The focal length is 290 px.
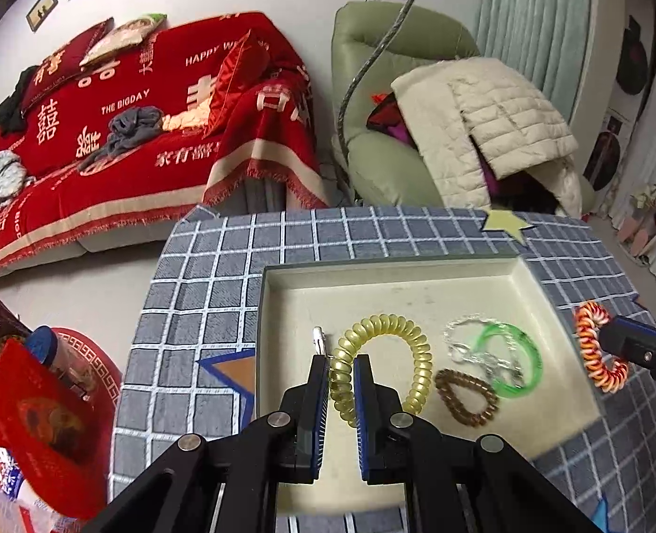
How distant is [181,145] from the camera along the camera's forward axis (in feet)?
2.723

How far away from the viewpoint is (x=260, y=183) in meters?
0.893

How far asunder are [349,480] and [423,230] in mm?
300

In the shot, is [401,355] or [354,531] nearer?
[354,531]

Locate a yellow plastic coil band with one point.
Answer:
[385,353]

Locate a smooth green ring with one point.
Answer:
(517, 357)

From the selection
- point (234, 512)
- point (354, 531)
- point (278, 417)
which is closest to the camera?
point (234, 512)

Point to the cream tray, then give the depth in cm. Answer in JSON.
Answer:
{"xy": [385, 286], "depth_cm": 29.0}

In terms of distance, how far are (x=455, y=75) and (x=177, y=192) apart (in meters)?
0.870

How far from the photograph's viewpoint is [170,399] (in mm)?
200

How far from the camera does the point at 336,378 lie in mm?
119

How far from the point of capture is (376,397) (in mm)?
88

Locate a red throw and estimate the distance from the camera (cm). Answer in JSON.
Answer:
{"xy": [150, 122], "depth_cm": 95.2}

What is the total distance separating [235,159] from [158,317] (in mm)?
613

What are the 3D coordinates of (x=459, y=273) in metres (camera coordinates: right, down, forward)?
(0.144, 0.006, 0.296)

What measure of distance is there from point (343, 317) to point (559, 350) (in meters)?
0.228

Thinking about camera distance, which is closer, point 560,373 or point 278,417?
point 278,417

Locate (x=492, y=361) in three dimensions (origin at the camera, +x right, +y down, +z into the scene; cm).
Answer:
(14.8, 8.4, 22.2)

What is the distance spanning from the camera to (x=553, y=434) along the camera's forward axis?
0.167m

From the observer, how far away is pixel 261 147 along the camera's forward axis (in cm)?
73.3

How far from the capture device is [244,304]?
27.5 centimetres
